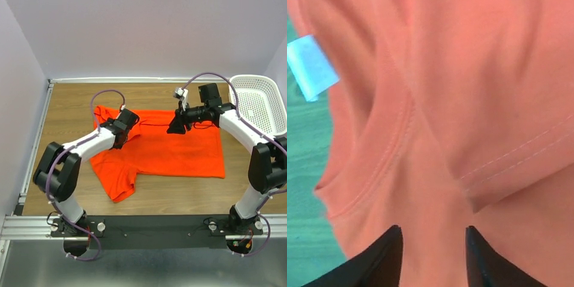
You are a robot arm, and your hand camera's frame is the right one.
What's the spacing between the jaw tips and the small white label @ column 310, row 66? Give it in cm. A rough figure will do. 10
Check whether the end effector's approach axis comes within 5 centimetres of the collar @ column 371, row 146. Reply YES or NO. YES
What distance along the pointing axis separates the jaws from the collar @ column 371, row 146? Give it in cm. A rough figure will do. 6
